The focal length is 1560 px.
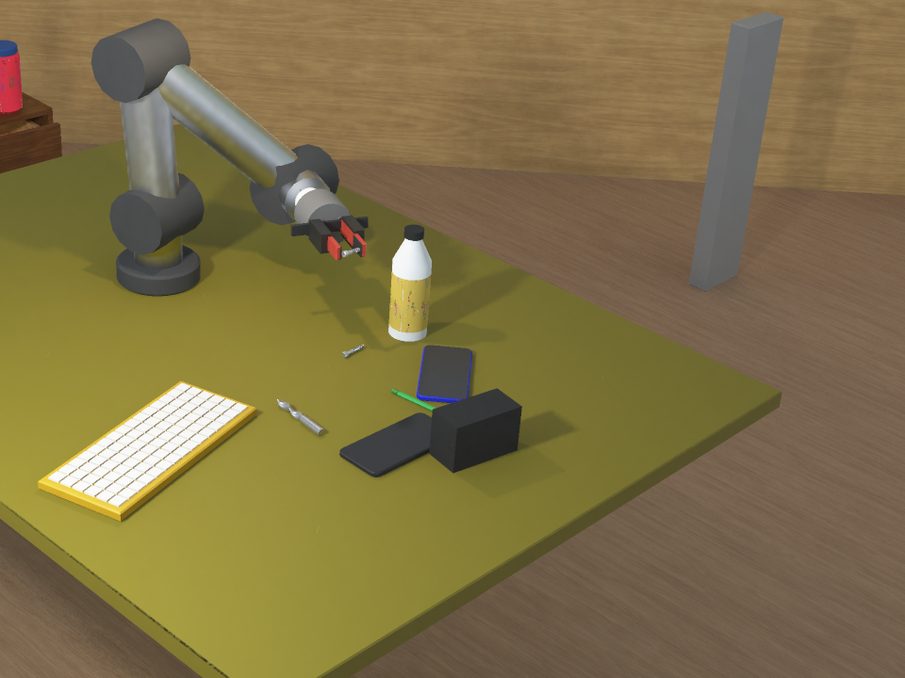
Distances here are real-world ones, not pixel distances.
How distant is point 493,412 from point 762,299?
259.3 centimetres

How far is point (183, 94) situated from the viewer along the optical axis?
235.5 cm

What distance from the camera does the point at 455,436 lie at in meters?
2.058

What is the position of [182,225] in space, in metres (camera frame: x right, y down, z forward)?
(-0.422, -0.177, 2.443)

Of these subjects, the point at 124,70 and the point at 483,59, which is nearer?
the point at 124,70

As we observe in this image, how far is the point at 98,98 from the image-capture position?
16.757ft

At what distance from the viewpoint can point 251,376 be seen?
2268 millimetres

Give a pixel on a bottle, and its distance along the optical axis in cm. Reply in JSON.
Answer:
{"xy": [410, 287], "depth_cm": 234.6}

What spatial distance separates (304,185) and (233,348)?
11.73 inches

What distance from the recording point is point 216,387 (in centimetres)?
223.3

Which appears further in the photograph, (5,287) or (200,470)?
(5,287)

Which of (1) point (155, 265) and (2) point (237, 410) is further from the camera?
(1) point (155, 265)

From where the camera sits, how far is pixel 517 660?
3078 millimetres

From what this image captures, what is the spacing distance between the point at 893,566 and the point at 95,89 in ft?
9.843

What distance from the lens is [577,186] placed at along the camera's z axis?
5.163 meters

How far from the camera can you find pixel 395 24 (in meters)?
4.996

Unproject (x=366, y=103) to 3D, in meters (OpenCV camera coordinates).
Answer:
(-0.283, -0.774, 5.124)

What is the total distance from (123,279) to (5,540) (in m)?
1.070
